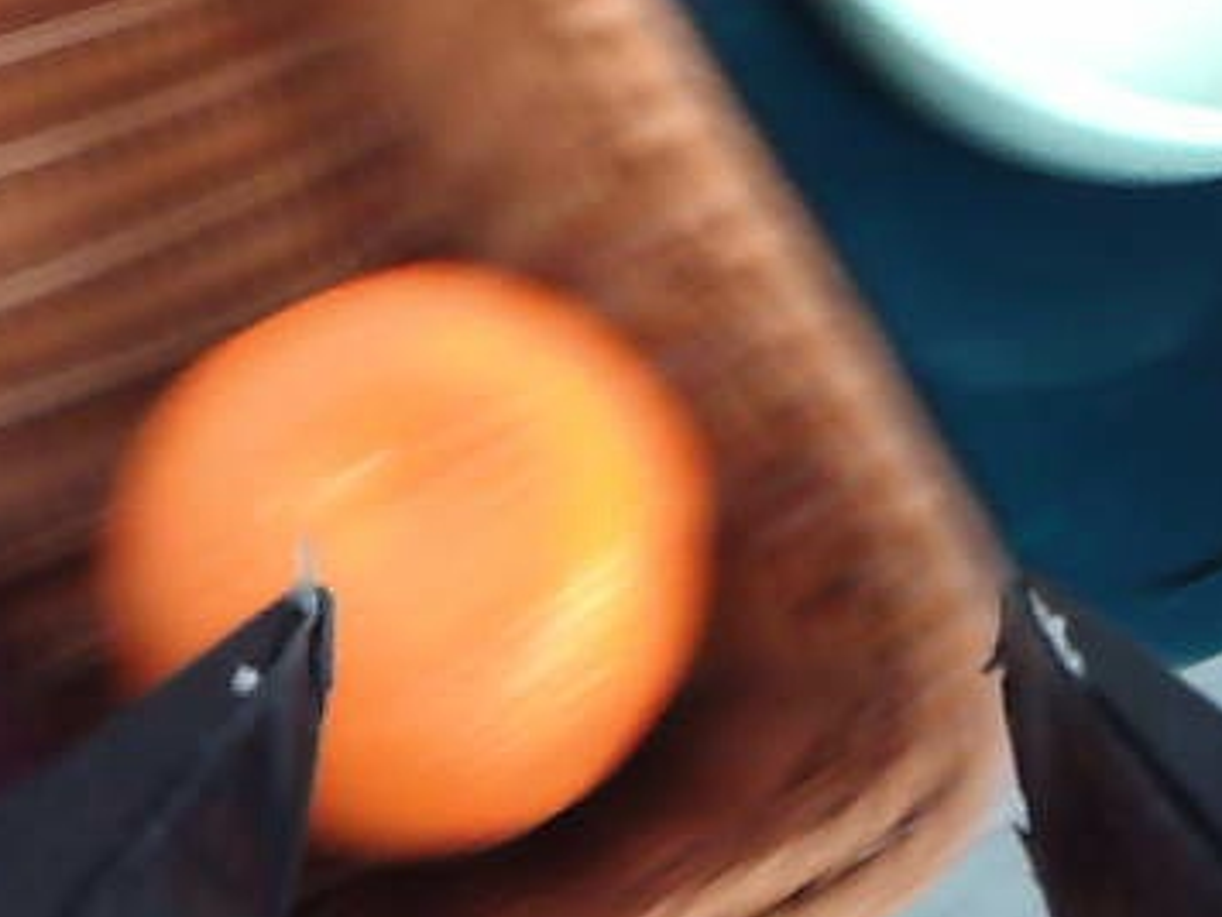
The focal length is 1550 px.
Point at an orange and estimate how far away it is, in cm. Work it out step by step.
Pixel: (437, 437)
Edge pixels: (200, 362), (643, 732)
Apparent size = sqrt((643 - 200)^2 + (732 - 362)^2) = 577 px
Physical size ≈ 7.6 cm
Distance from the camera = focal length * physical size / apparent size = 1550 * 7.6 / 577 = 20.4 cm
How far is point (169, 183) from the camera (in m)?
0.271
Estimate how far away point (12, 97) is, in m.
0.274
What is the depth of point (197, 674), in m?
0.110
